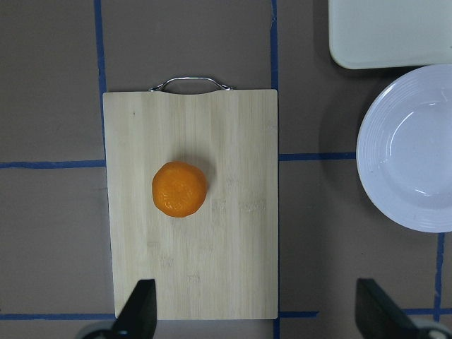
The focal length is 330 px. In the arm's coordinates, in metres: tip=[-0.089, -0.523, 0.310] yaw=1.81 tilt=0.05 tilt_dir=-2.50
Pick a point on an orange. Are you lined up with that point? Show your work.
Orange: pixel (179, 183)
Spot straight below the gripper: (242, 196)
Offset right in the picture ≈ -0.077 m
Offset up in the picture ≈ 0.027 m
Picture right, in the arm's axes = (cos(yaw), sin(yaw)) = (cos(1.81), sin(1.81)) = (-0.237, 0.972)
Picture up, in the arm's axes = (-sin(yaw), cos(yaw)) = (-0.972, -0.237)
Move = offset right · picture right + offset up · picture up = -0.077 · (-0.237, 0.972) + 0.027 · (-0.972, -0.237) = (-0.008, -0.081) m
Target = tip + move = (-0.089, -0.523) + (-0.008, -0.081) = (-0.097, -0.604) m
Length of the move = √((-0.008)² + (-0.081)²) = 0.081 m
Lined up (within 0.02 m)? 0.081 ≥ 0.02, so no
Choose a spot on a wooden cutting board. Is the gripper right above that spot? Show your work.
Wooden cutting board: pixel (210, 260)
Spot straight below the gripper: (242, 196)
Offset right in the picture ≈ -0.047 m
Offset up in the picture ≈ -0.094 m
Picture right, in the arm's axes = (cos(yaw), sin(yaw)) = (cos(1.81), sin(1.81)) = (-0.237, 0.972)
Picture up, in the arm's axes = (-sin(yaw), cos(yaw)) = (-0.972, -0.237)
Move = offset right · picture right + offset up · picture up = -0.047 · (-0.237, 0.972) + (-0.094) · (-0.972, -0.237) = (0.103, -0.023) m
Target = tip + move = (-0.089, -0.523) + (0.103, -0.023) = (0.014, -0.546) m
Length of the move = √(0.103² + (-0.023)²) = 0.106 m
Lined up (within 0.02 m)? 0.106 ≥ 0.02, so no
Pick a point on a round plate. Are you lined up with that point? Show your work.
Round plate: pixel (404, 147)
Spot straight below the gripper: (242, 196)
Offset right in the picture ≈ 0.226 m
Offset up in the picture ≈ 0.064 m
Picture right, in the arm's axes = (cos(yaw), sin(yaw)) = (cos(1.81), sin(1.81)) = (-0.237, 0.972)
Picture up, in the arm's axes = (-sin(yaw), cos(yaw)) = (-0.972, -0.237)
Move = offset right · picture right + offset up · picture up = 0.226 · (-0.237, 0.972) + 0.064 · (-0.972, -0.237) = (-0.116, 0.205) m
Target = tip + move = (-0.089, -0.523) + (-0.116, 0.205) = (-0.205, -0.318) m
Length of the move = √((-0.116)² + 0.205²) = 0.236 m
Lined up (within 0.02 m)? 0.236 ≥ 0.02, so no
